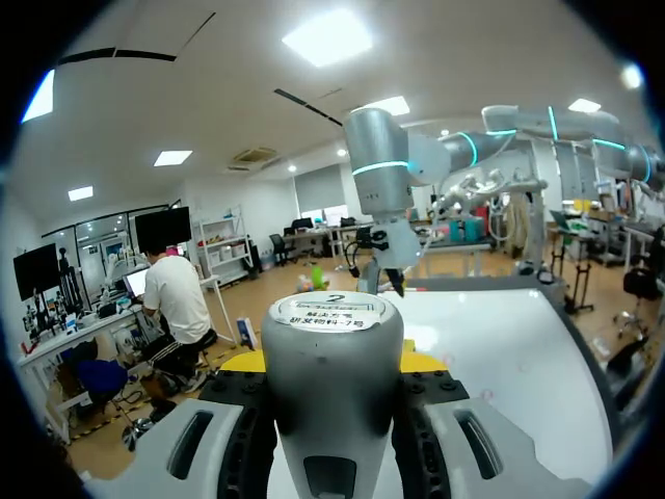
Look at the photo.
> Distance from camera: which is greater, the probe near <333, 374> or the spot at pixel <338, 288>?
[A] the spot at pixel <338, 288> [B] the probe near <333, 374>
A
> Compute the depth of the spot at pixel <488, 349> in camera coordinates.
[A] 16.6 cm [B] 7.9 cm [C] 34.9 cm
C
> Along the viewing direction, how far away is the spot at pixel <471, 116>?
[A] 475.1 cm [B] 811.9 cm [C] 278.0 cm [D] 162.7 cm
C
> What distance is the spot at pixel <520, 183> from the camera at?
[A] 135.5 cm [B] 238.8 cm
A
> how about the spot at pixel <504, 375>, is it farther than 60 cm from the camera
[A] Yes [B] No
B
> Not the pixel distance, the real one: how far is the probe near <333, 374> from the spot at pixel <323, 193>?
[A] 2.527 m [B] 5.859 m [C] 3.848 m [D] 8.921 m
B
